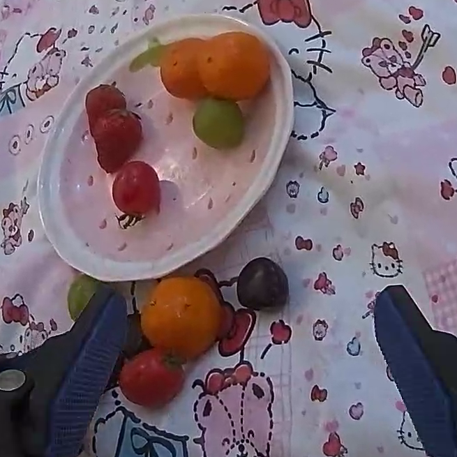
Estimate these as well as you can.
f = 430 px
lens-to-red tomato at x=153, y=377 distance (m): 0.19
camera-to-dark fruit at x=261, y=286 distance (m): 0.21
